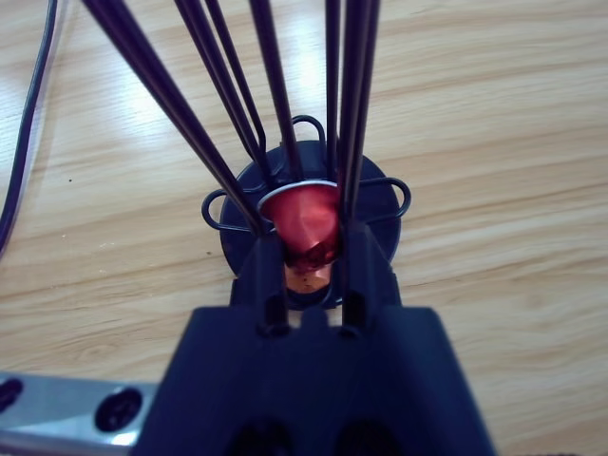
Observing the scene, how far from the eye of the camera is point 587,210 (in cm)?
17.3

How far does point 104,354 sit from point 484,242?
0.23 meters

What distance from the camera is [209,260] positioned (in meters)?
0.18

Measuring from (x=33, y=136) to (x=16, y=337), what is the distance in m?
0.15

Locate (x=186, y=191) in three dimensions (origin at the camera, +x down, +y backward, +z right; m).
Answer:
(-0.034, -0.191, -0.085)

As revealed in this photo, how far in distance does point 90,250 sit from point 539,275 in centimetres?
27.7

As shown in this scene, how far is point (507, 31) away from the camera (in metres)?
0.22

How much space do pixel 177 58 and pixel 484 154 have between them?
0.25 metres

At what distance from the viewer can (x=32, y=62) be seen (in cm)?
23.6

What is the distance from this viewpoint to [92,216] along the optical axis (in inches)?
7.41

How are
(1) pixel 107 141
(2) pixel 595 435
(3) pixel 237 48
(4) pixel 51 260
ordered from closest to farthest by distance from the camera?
(2) pixel 595 435 < (4) pixel 51 260 < (1) pixel 107 141 < (3) pixel 237 48

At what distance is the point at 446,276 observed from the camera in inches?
6.54

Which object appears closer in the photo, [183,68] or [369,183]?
[369,183]

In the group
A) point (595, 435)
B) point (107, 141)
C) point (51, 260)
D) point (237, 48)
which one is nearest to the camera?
point (595, 435)

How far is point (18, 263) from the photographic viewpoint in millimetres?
181

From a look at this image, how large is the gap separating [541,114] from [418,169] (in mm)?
100

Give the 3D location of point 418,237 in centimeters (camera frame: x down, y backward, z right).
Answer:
(-0.2, -17.4, 6.6)

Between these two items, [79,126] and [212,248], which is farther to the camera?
[79,126]

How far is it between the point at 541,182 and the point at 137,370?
0.889 ft

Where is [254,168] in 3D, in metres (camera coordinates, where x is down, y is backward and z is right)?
(-0.047, -0.183, -0.038)

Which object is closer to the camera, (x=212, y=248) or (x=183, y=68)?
(x=212, y=248)

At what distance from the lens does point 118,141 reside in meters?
0.21

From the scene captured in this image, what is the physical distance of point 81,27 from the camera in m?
0.25
